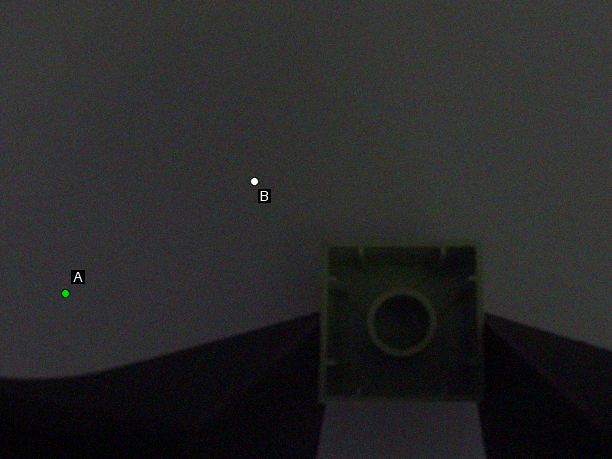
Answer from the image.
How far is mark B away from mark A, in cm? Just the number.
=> 6.8
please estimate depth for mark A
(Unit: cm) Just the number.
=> 14.6
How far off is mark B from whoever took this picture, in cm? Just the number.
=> 14.4
